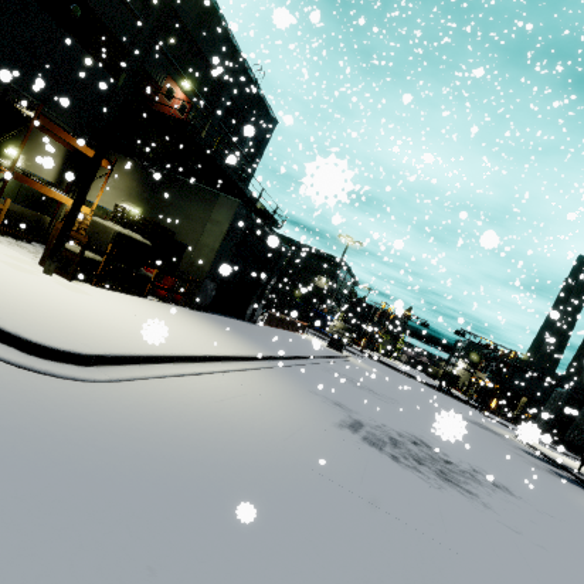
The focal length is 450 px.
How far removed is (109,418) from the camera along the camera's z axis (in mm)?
5181

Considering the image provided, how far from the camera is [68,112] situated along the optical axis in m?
19.2

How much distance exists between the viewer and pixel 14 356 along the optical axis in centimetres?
547

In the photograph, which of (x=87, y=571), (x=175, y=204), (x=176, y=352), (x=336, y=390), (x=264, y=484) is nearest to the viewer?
(x=87, y=571)

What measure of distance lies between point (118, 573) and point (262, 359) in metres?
12.1

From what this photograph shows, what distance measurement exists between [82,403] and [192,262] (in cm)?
1396

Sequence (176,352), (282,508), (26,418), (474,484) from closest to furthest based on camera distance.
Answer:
(26,418), (282,508), (176,352), (474,484)

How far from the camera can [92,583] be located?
8.84 ft

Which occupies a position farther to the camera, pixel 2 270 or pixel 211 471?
pixel 2 270

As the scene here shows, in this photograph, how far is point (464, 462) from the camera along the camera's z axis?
14.1 meters

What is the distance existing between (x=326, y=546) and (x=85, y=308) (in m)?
7.01

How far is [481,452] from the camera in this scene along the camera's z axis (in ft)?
60.6

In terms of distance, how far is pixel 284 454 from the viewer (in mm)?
6882

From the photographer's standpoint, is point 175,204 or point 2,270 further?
point 175,204

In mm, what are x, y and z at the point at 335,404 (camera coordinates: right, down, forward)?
(1271, 3426, 13606)

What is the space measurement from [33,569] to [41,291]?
24.4ft

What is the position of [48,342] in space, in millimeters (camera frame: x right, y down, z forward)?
(-3306, 694, 5928)

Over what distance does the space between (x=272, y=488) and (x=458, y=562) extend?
2727 millimetres

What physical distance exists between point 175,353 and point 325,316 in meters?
68.3

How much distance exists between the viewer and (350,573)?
433 centimetres

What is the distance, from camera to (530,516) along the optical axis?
10.9 meters

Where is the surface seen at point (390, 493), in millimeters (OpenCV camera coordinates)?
(1611, 3355, 7455)
